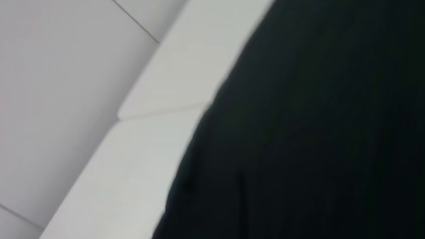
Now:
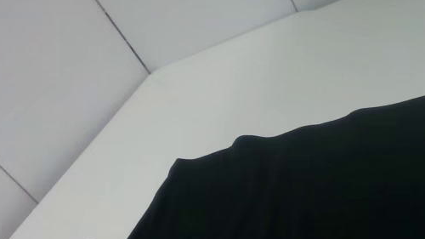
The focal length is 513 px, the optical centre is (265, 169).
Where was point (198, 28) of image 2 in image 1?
out of view
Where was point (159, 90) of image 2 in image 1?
out of view
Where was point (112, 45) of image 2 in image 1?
out of view
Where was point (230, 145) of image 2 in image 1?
out of view
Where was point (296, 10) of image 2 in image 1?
out of view
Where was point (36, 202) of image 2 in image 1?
[156, 42]
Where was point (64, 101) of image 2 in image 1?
out of view
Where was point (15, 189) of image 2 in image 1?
[136, 30]
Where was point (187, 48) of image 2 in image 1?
out of view
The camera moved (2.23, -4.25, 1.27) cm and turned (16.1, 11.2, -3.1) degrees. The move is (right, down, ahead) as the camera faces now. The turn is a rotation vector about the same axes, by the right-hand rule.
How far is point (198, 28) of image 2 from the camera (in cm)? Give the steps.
Same point in image 1: out of view, so can't triangulate
Depth by eye ~ 103.8 cm
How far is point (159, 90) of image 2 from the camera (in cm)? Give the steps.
Same point in image 1: out of view, so can't triangulate
Depth by eye ~ 104.4 cm
